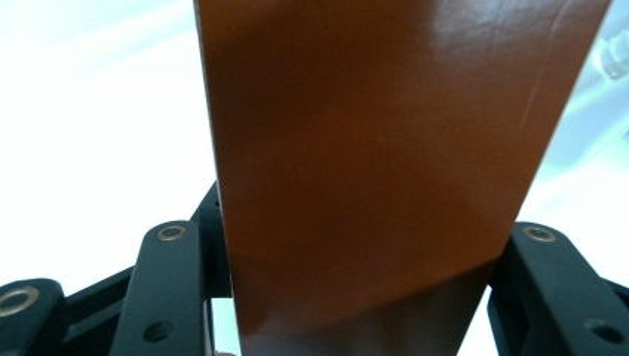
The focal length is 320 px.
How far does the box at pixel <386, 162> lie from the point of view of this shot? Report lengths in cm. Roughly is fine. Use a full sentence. As far as I can tell, the box at pixel <386, 162> is 6 cm from the camera.
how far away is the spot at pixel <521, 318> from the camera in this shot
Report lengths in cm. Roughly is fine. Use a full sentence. The camera is separated from the spot at pixel <521, 318> by 7 cm.
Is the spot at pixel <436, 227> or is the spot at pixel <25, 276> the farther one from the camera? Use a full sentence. Comparing how far the spot at pixel <436, 227> and the spot at pixel <25, 276> are from the camera, the farther is the spot at pixel <25, 276>.
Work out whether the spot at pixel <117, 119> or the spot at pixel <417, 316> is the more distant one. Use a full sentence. In terms of distance to the camera, between the spot at pixel <117, 119> and the spot at pixel <417, 316> the larger belongs to the spot at pixel <117, 119>.
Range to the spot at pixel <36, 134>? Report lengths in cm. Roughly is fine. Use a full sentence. From the viewpoint of this photo, the spot at pixel <36, 134> is 16 cm away.
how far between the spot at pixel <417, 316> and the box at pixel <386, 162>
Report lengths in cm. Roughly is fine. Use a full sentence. Between the spot at pixel <417, 316> and the box at pixel <386, 162>, the distance is 4 cm.
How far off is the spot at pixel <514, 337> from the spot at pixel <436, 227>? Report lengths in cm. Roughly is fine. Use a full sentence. In the real scene, the spot at pixel <436, 227> and the spot at pixel <514, 337> are separated by 3 cm, point to point.
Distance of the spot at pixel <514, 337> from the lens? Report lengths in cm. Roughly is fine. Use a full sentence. The camera is separated from the spot at pixel <514, 337> by 7 cm.
